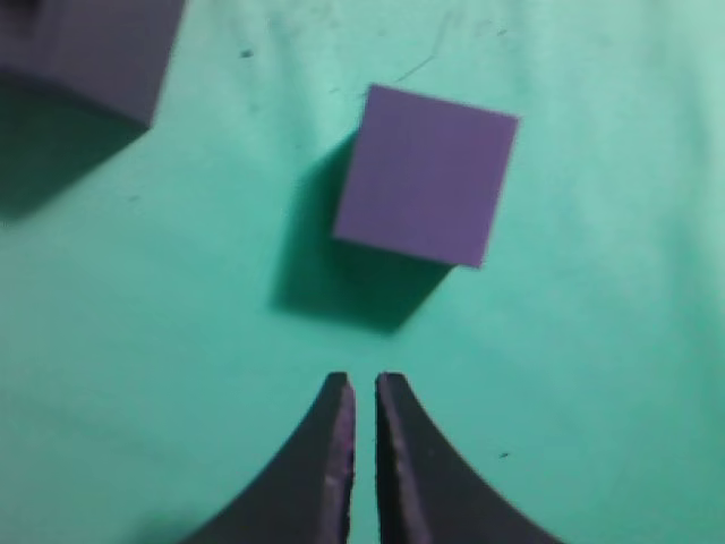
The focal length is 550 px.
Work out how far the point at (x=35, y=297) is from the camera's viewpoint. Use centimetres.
25.0 centimetres.

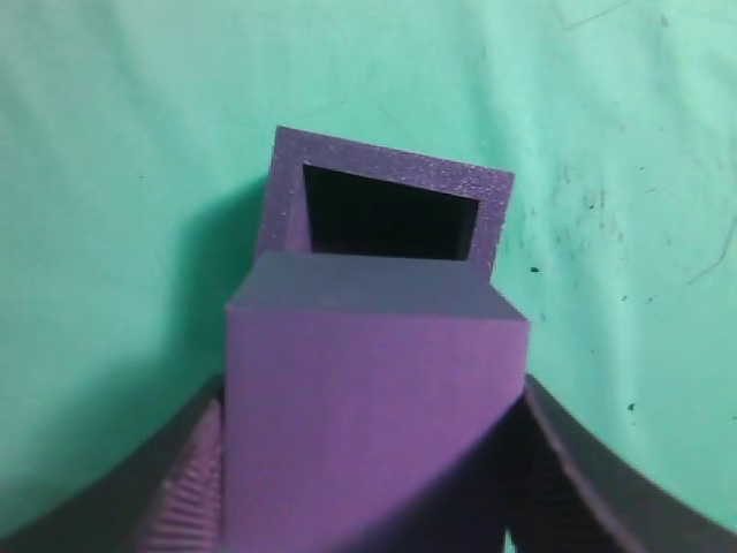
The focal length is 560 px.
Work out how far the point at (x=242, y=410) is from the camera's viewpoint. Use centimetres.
10.0 centimetres.

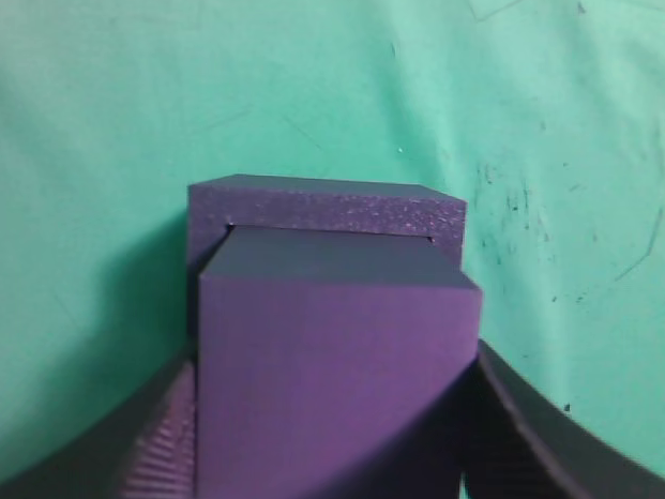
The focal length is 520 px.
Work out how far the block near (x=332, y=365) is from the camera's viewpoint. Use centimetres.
10.0 centimetres.

